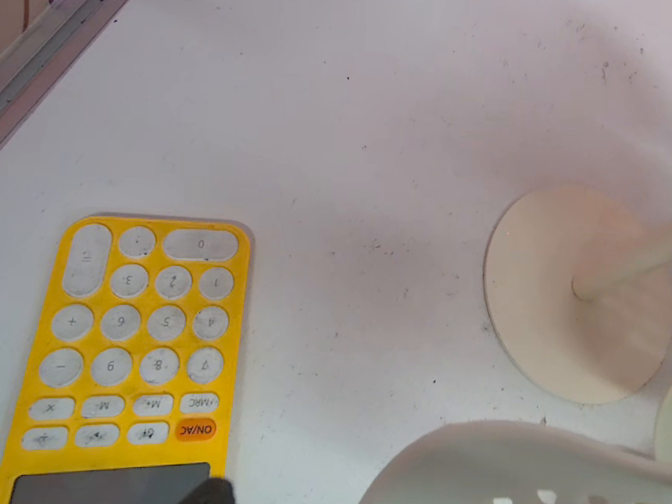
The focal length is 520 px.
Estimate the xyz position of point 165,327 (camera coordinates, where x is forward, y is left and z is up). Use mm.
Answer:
(292, 77, -33)

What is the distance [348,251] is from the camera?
0.319 meters

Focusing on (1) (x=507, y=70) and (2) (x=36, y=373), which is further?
(1) (x=507, y=70)

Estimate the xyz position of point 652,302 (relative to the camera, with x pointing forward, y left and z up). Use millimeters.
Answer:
(317, -214, -34)

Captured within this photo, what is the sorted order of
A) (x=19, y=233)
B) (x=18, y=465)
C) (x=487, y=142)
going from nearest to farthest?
(x=18, y=465), (x=19, y=233), (x=487, y=142)

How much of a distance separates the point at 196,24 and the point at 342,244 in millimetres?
159

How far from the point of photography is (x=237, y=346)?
0.292 metres

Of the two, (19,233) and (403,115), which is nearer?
(19,233)

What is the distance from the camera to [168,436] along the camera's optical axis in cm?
27.7

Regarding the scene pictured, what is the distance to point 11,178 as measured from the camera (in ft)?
1.049

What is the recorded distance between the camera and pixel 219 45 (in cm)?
35.1

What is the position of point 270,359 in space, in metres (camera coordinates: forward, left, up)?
(0.301, 0.029, -0.051)

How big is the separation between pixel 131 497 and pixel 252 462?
1.94 inches

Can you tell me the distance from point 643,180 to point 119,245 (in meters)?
0.338

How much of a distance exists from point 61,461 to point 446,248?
205 millimetres

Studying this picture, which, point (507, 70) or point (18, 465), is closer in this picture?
point (18, 465)

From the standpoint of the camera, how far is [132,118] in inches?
13.13

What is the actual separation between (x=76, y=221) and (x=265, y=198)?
8.9cm

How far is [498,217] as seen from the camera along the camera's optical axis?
13.07 inches

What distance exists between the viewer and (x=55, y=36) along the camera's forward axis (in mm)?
381

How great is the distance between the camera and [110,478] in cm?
27.2

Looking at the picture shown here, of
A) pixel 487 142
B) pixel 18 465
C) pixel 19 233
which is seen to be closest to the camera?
pixel 18 465

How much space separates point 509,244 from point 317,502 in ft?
0.568
